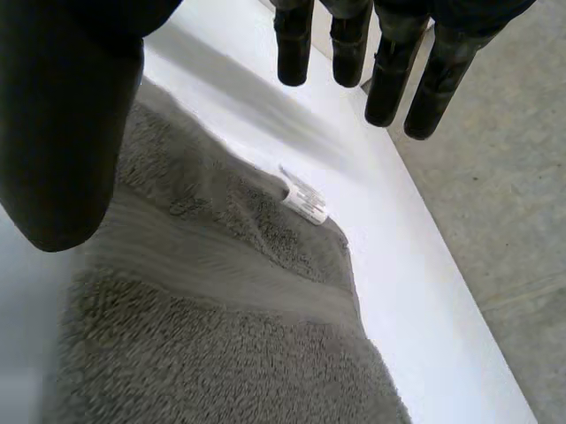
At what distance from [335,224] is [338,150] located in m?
0.16

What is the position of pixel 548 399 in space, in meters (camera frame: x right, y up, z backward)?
(0.385, -0.273, -0.495)

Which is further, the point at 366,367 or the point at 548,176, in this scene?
the point at 548,176

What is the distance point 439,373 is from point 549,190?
38.5cm

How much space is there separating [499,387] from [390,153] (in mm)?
432

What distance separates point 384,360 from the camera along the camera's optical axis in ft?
0.95

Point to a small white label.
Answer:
[305, 199]

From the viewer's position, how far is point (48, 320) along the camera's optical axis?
0.13m

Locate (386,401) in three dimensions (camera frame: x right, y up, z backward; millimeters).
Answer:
(78, -142, -255)

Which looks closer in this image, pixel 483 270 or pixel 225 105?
pixel 225 105

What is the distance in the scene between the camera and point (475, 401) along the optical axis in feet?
1.26

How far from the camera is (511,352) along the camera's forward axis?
536 mm

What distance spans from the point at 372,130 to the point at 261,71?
337 mm

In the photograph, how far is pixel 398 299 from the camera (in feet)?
1.22

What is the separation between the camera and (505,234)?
579mm

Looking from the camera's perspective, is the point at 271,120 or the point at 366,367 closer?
the point at 366,367

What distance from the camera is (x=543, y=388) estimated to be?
1.647 feet

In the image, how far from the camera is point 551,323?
512mm
